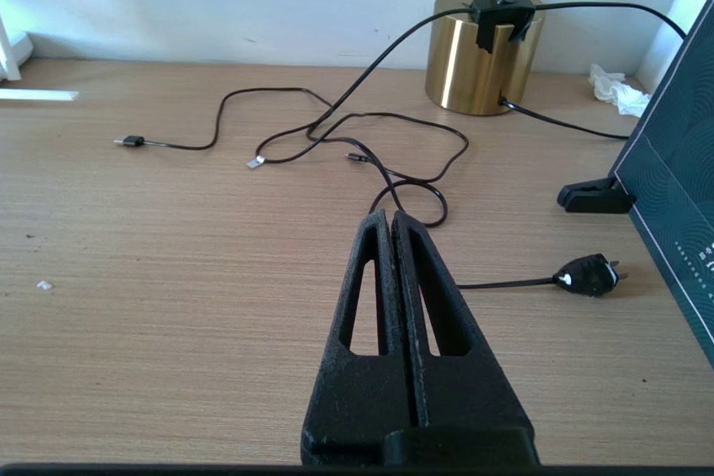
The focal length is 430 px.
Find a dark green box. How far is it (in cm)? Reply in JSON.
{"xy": [709, 198], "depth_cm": 31.9}
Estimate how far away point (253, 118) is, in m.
0.509
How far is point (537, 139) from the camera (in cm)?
49.5
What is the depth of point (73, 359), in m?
0.292
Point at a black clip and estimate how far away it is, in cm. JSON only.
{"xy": [593, 198], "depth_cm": 40.8}
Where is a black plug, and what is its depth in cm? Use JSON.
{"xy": [587, 275], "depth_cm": 34.5}
